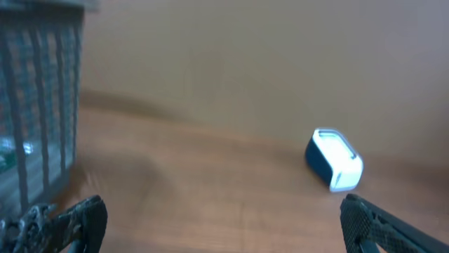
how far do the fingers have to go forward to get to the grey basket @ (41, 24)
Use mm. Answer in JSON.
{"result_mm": 165}
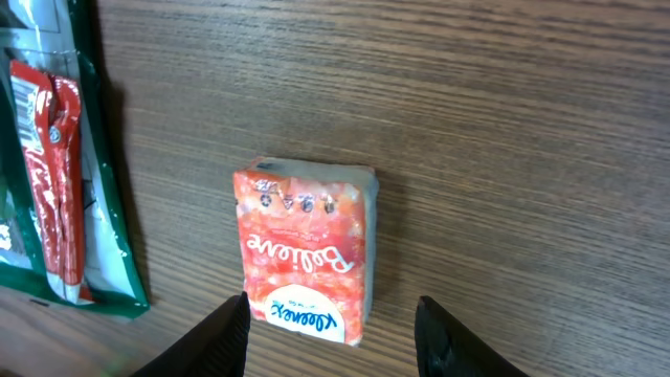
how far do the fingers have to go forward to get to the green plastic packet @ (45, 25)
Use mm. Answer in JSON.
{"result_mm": 95}
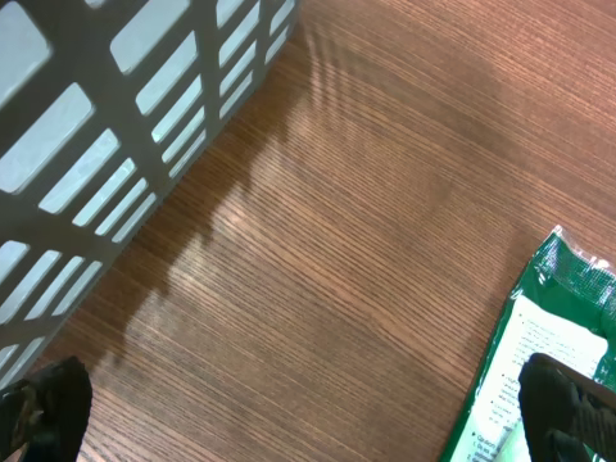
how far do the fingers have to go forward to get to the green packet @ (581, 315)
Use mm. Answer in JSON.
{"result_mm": 116}
